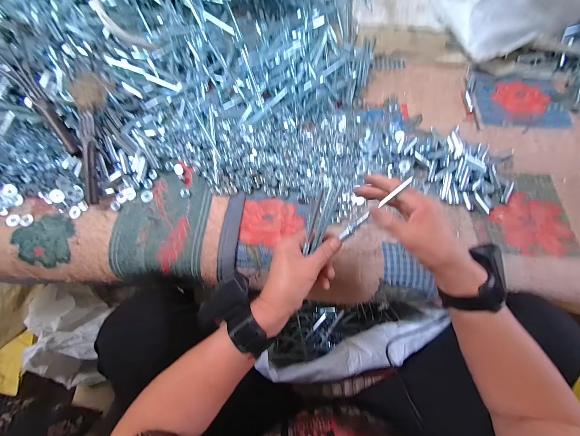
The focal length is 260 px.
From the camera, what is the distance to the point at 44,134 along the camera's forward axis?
16.99 inches

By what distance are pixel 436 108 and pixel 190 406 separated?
635 mm

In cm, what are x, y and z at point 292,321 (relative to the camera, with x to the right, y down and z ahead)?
(0.5, 24.2, 59.9)

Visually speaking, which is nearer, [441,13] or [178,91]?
[178,91]

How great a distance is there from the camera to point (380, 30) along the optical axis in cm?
57.4

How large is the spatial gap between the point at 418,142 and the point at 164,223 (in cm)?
46.0

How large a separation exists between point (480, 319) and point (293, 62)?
50.4 cm

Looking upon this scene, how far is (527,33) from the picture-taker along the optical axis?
19.87 inches

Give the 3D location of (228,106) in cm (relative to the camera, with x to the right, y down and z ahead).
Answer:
(-11.7, -21.1, 48.3)

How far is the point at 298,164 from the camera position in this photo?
1.470ft

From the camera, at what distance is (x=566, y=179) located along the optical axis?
17.93 inches

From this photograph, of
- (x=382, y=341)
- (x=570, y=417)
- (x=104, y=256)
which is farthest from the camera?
(x=382, y=341)

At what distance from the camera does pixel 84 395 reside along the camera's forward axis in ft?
2.388

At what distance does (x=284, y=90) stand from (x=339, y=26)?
9.76 inches

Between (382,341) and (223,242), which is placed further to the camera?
(382,341)

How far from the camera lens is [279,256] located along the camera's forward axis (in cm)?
32.2

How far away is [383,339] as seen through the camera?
1.552ft

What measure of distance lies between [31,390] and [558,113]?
1378mm

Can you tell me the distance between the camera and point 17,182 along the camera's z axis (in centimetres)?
41.2

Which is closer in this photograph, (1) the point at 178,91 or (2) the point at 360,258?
(2) the point at 360,258

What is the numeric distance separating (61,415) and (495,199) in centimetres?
87.9

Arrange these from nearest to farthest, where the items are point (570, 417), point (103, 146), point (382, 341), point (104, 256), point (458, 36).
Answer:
point (570, 417) < point (104, 256) < point (103, 146) < point (382, 341) < point (458, 36)

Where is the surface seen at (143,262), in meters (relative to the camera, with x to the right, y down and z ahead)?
(-0.220, 0.067, 0.385)
